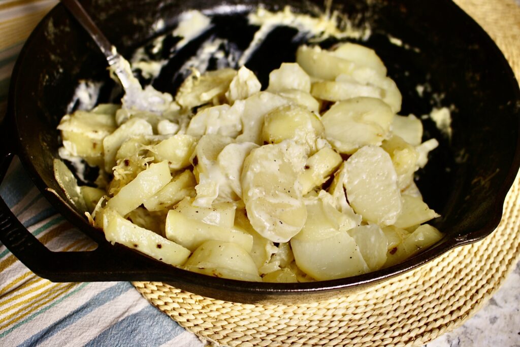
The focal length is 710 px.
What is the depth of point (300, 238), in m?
0.389
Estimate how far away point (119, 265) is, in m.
0.345
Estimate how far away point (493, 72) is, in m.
0.452
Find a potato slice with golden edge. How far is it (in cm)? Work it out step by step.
Position in the image: (273, 194)
Opposite edges: (262, 146), (283, 241)
Size in the image = sqrt((283 - 262)^2 + (241 - 146)^2) = 97 px
Real size: about 5.3 cm
Distance = focal length * real size / size in the image = 710 * 5.3 / 97 = 38.8 cm
